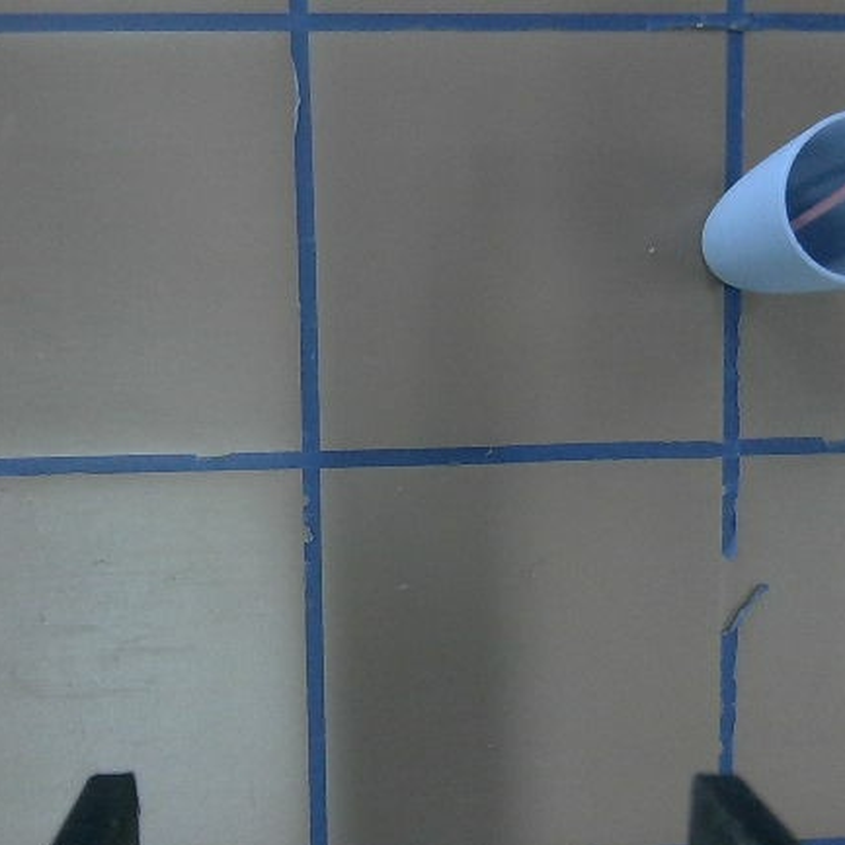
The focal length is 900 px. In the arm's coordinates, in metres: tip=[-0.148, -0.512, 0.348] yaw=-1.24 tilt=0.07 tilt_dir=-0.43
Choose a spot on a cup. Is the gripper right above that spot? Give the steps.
Cup: pixel (824, 200)
Where the gripper would land: (331, 537)
Error right in the picture ≈ 0.256 m
Error up in the picture ≈ 0.180 m
Picture right, in the arm's axes = (cos(yaw), sin(yaw)) = (cos(-1.24), sin(-1.24)) = (0.325, -0.946)
Picture up, in the arm's axes = (-sin(yaw), cos(yaw)) = (0.946, 0.325)
Move = error right · picture right + error up · picture up = 0.256 · (0.325, -0.946) + 0.180 · (0.946, 0.325) = (0.253, -0.184) m
Goal = tip + move = (-0.148, -0.512) + (0.253, -0.184) = (0.105, -0.696) m
Distance to move = √(0.253² + (-0.184)²) = 0.313 m
Lined up (within 0.02 m)? 0.313 ≥ 0.02, so no
